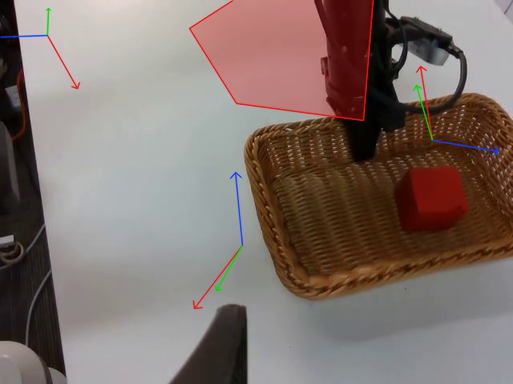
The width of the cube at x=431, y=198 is 6.9 cm.
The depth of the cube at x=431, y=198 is 47.8 cm.
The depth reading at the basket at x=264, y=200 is 47.0 cm.
